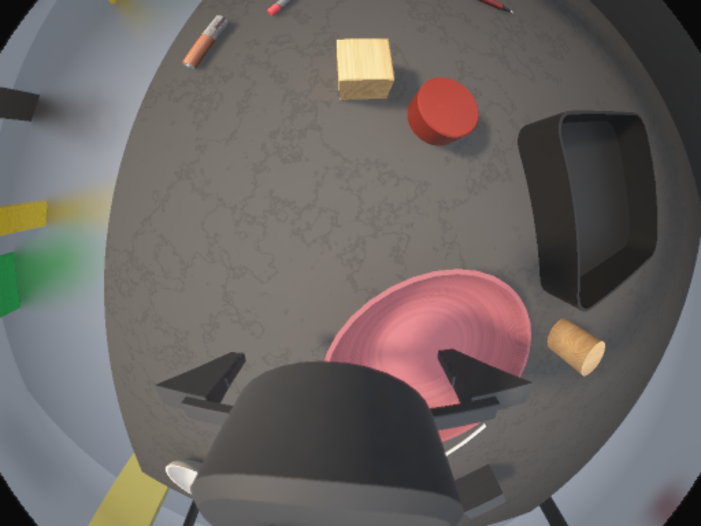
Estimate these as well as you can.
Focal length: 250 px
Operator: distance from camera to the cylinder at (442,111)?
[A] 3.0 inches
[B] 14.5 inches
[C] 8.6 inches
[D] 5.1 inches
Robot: D
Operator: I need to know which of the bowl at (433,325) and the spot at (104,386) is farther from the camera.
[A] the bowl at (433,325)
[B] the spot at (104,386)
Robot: B
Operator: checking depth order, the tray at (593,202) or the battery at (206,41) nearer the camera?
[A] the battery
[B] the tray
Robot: A
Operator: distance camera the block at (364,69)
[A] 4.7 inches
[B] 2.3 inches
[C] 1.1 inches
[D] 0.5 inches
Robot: A
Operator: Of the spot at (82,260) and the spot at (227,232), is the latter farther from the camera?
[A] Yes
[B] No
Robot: B
